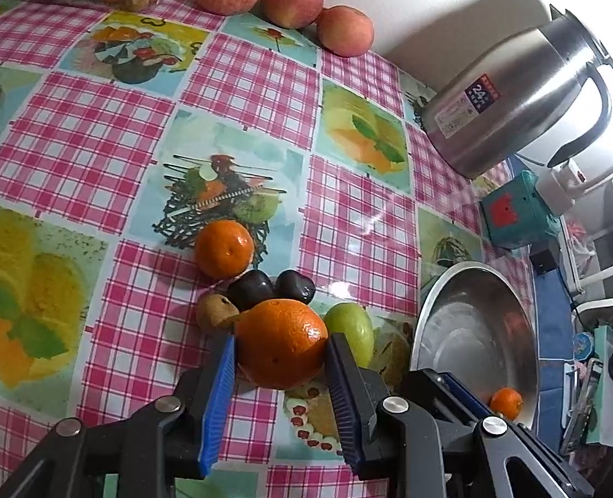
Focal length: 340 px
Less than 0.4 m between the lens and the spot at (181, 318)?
Yep.
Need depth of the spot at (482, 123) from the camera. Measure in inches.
13.2 in.
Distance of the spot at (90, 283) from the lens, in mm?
168 mm.
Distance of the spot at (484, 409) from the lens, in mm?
141 mm.
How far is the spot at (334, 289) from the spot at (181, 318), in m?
0.112 m.
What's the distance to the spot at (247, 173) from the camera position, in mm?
247 mm.
